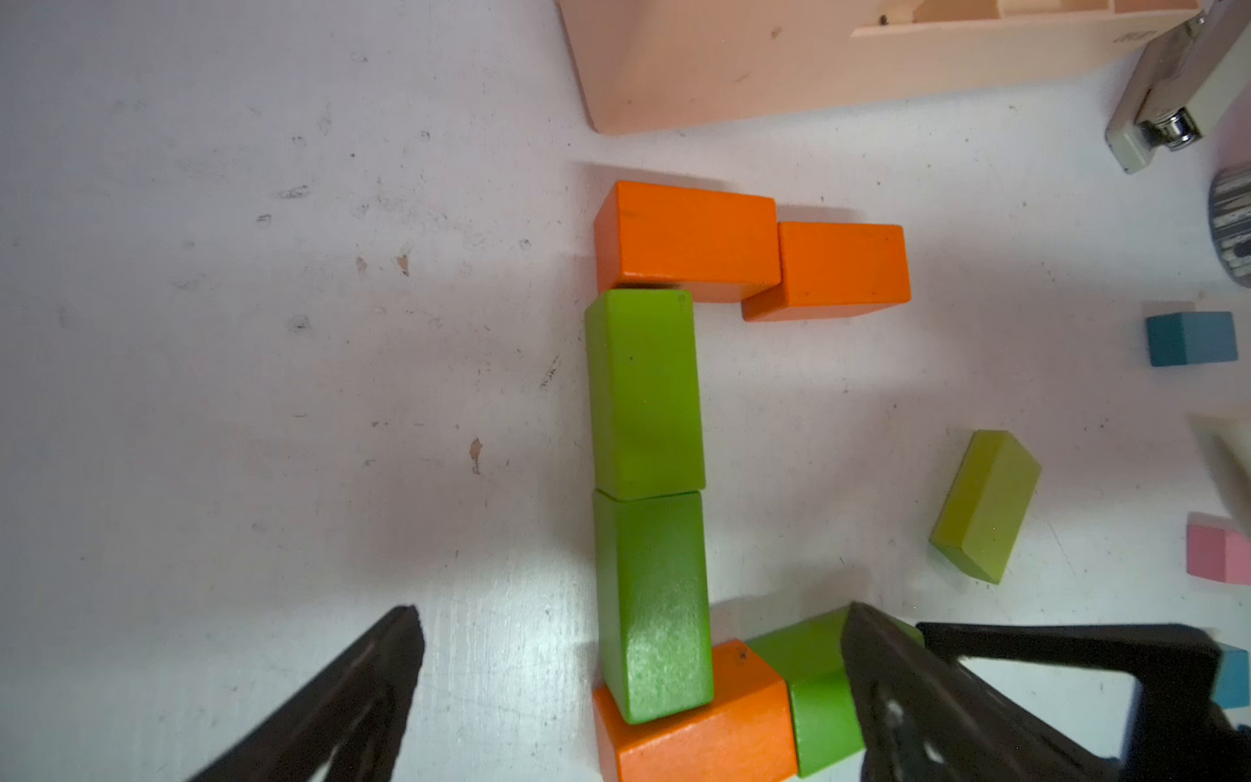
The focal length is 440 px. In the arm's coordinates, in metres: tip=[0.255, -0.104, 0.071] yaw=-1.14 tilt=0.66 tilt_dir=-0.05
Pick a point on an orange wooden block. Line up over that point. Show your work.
Orange wooden block: at (844, 264)
Where the gripper would land: (570, 560)
Offset right in the image ≈ 0.092 m
Offset up in the image ≈ 0.097 m
Image right, in the arm's axes = (cos(yaw), sin(yaw)) = (cos(-1.14), sin(-1.14)) = (0.418, -0.909)
Image up, in the arm's axes = (-sin(yaw), cos(yaw)) = (0.909, 0.418)
Move = offset right × image right + offset up × image up = 0.092 × (0.418, -0.909) + 0.097 × (0.909, 0.418) = (0.127, -0.043) m
Goal = tip + move = (0.255, -0.104) + (0.127, -0.043) = (0.382, -0.147) m
Distance to move = √(0.127² + (-0.043)²) = 0.134 m
Lined up to begin with (within 0.02 m)? 0.134 ≥ 0.02, so no
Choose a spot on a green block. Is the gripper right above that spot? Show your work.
Green block: at (640, 324)
Where the gripper would land: (570, 560)
Offset right in the image ≈ 0.014 m
Offset up in the image ≈ 0.071 m
Image right, in the arm's axes = (cos(yaw), sin(yaw)) = (cos(-1.14), sin(-1.14)) = (0.418, -0.909)
Image up, in the arm's axes = (-sin(yaw), cos(yaw)) = (0.909, 0.418)
Move = offset right × image right + offset up × image up = 0.014 × (0.418, -0.909) + 0.071 × (0.909, 0.418) = (0.070, 0.017) m
Goal = tip + move = (0.255, -0.104) + (0.070, 0.017) = (0.325, -0.087) m
Distance to move = √(0.070² + 0.017²) = 0.072 m
Lined up (within 0.02 m)? 0.072 ≥ 0.02, so no
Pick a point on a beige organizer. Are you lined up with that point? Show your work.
Beige organizer: at (679, 63)
Where the gripper would land: (570, 560)
Offset right in the image ≈ 0.023 m
Offset up in the image ≈ 0.143 m
Image right, in the arm's axes = (cos(yaw), sin(yaw)) = (cos(-1.14), sin(-1.14)) = (0.418, -0.909)
Image up, in the arm's axes = (-sin(yaw), cos(yaw)) = (0.909, 0.418)
Move = offset right × image right + offset up × image up = 0.023 × (0.418, -0.909) + 0.143 × (0.909, 0.418) = (0.140, 0.039) m
Goal = tip + move = (0.255, -0.104) + (0.140, 0.039) = (0.395, -0.065) m
Distance to move = √(0.140² + 0.039²) = 0.145 m
Lined up (within 0.02 m)? 0.145 ≥ 0.02, so no
